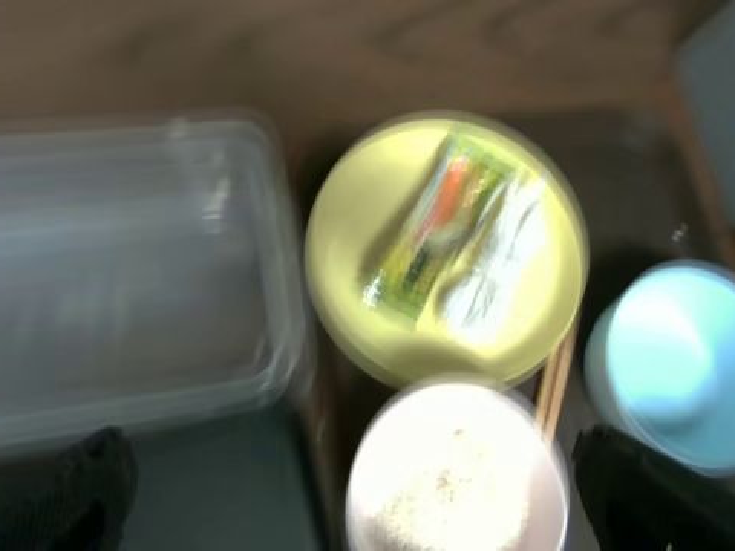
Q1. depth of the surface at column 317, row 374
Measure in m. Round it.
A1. 0.32 meters, roughly.

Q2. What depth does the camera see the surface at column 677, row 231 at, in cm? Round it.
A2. The surface at column 677, row 231 sits about 38 centimeters away.

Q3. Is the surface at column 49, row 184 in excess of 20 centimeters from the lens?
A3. yes

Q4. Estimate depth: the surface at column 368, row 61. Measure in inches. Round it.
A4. Estimated at 15 inches.

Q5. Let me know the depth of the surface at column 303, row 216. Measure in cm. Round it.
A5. Roughly 34 centimeters from the viewpoint.

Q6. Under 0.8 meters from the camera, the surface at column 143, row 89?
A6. yes

